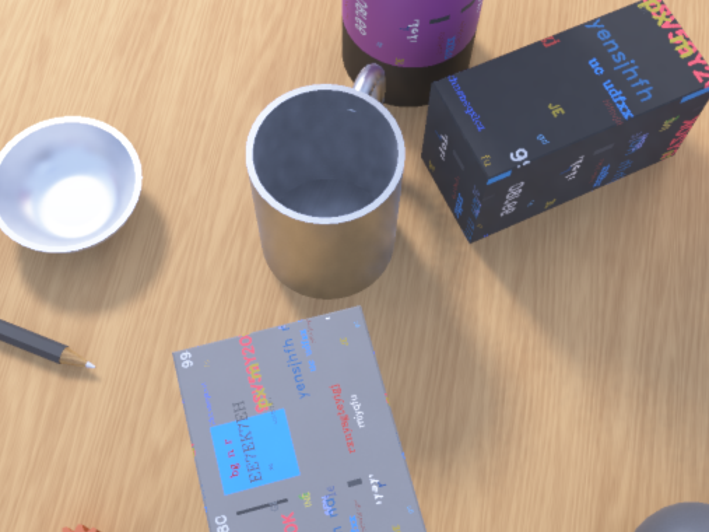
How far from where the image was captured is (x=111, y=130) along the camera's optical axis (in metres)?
0.53

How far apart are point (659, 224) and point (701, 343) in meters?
0.07

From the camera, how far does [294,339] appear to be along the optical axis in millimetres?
344

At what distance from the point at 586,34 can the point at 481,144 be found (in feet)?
0.28

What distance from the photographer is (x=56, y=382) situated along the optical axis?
503 mm

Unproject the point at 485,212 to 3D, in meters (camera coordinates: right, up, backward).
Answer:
(0.067, 0.027, -0.502)

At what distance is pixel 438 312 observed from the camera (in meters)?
0.52

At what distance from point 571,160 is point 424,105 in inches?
4.32

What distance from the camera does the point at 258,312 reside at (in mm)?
519

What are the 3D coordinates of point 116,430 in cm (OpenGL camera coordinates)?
(-11.8, -8.2, -49.3)

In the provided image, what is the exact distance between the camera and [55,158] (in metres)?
0.54

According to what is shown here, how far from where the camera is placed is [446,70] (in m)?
0.54

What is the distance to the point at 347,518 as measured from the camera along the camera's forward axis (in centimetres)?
32.1

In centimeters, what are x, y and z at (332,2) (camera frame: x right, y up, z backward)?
(-1.3, 15.9, -59.6)

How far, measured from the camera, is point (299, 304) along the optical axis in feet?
1.71

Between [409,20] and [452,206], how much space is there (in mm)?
103

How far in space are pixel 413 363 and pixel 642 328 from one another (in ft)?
0.40
